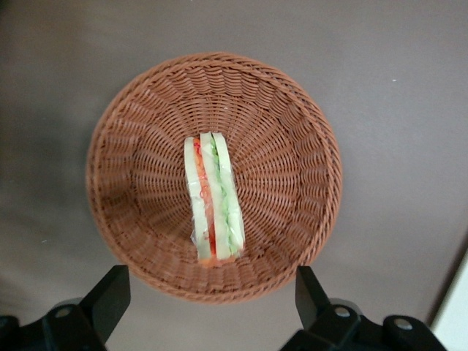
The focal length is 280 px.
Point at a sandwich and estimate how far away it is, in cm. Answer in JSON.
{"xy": [218, 237], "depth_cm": 27.1}
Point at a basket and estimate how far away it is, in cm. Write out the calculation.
Position in the image: (278, 134)
Edge pixels: (86, 178), (341, 178)
Span in pixels = 341 - 86 = 255 px
True span: about 29.1 cm
Depth = focal length * true span / span in pixels = 280 * 29.1 / 255 = 32.0 cm
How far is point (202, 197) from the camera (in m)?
0.29
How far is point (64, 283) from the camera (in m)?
0.41
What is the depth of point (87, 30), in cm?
34.7
